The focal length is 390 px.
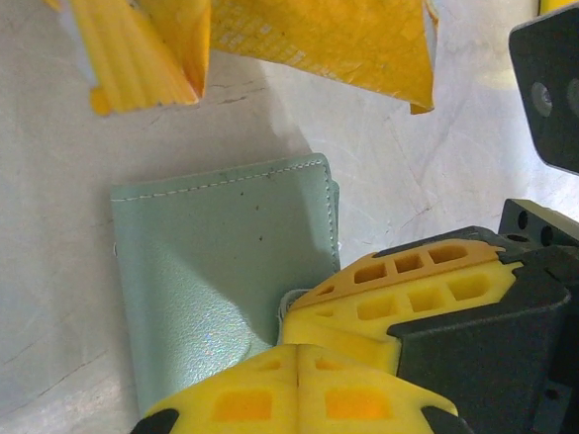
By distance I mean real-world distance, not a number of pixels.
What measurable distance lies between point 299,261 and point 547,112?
0.279ft

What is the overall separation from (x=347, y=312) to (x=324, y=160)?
0.05 metres

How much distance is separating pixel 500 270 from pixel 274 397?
0.07m

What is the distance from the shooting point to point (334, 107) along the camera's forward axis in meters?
0.15

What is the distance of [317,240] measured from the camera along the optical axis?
0.13m

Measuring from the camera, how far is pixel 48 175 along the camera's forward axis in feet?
0.29

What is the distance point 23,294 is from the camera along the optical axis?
0.09 m

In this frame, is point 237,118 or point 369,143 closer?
point 237,118

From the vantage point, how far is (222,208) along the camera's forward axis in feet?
0.35

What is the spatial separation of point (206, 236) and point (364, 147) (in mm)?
86

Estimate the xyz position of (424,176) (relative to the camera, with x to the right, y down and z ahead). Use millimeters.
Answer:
(68, -21, 196)

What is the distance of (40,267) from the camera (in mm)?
88

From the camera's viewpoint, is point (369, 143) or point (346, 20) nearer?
point (346, 20)

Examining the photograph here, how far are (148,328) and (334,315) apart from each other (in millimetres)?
48

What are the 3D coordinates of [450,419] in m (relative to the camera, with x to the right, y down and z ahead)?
(0.025, 0.032, 0.059)

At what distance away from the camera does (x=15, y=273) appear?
8.5cm

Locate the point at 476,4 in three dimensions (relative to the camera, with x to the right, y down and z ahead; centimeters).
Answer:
(10.5, -11.9, 21.5)

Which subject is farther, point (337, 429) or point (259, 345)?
point (259, 345)

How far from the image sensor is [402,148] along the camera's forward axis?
18.0 centimetres

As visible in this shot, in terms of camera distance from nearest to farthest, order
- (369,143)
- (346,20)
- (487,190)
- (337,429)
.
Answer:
(337,429) < (346,20) < (369,143) < (487,190)

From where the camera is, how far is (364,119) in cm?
16.0

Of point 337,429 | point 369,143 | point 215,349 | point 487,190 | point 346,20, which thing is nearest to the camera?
point 337,429

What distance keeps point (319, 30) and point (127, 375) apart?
0.326 ft
